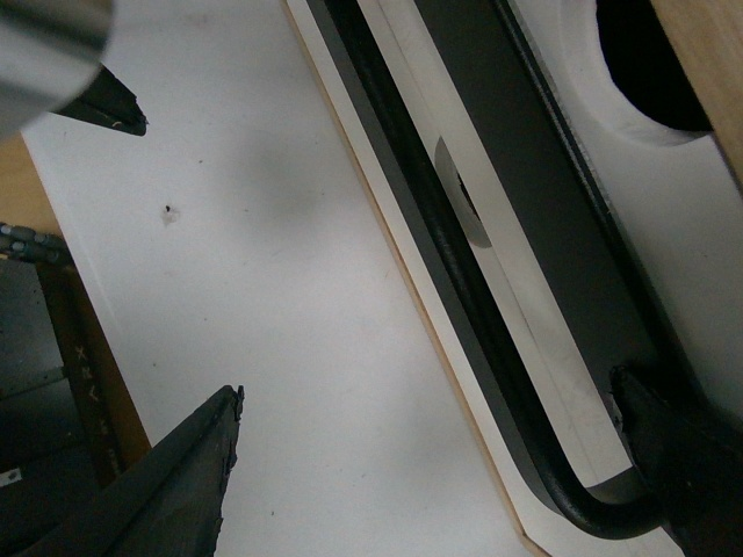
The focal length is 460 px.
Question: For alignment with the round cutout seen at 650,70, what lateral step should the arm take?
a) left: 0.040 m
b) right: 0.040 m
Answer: b

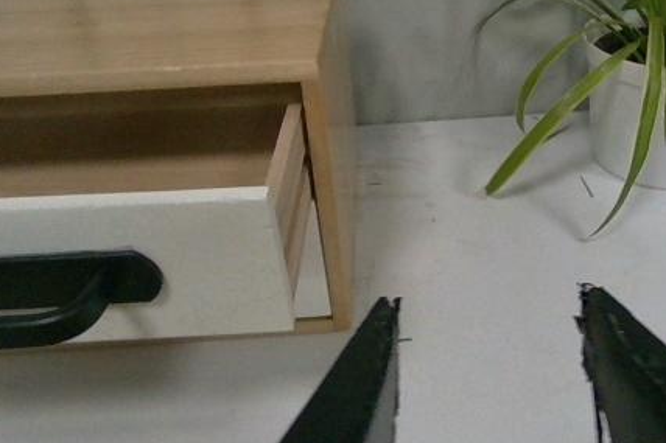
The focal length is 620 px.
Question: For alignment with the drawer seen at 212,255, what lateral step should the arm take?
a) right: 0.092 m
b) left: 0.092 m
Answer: b

